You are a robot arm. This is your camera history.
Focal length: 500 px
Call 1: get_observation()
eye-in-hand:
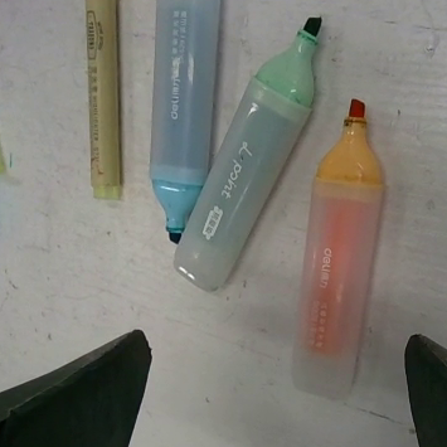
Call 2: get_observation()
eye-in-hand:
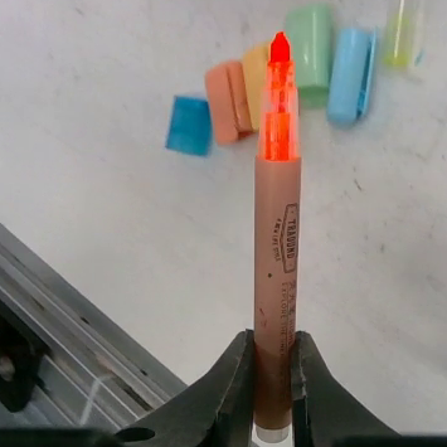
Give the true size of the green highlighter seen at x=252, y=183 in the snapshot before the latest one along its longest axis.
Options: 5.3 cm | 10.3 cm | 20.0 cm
10.3 cm
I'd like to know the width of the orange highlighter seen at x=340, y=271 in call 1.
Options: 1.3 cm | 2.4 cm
2.4 cm
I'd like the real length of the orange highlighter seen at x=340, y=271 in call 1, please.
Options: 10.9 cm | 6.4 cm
10.9 cm
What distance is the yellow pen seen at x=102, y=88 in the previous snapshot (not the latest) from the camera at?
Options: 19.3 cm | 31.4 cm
19.3 cm
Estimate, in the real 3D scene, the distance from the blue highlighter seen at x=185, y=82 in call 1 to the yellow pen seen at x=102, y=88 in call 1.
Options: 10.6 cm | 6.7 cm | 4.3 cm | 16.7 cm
4.3 cm
